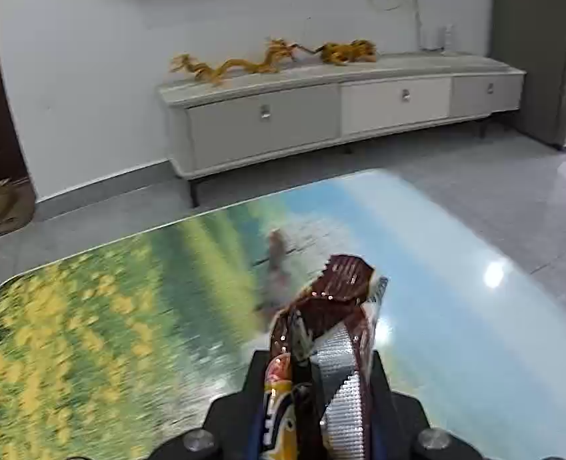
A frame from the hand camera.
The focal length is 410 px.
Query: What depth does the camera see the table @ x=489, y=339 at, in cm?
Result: approx. 33.1 centimeters
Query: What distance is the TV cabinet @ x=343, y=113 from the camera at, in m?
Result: approx. 1.562 meters
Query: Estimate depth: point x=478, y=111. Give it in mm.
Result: approx. 1849 millimeters
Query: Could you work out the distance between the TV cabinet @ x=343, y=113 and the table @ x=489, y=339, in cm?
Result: approx. 135.3 centimeters
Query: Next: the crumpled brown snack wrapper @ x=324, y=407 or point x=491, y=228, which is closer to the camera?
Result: the crumpled brown snack wrapper @ x=324, y=407
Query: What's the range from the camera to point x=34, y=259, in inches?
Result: approx. 51.2 inches
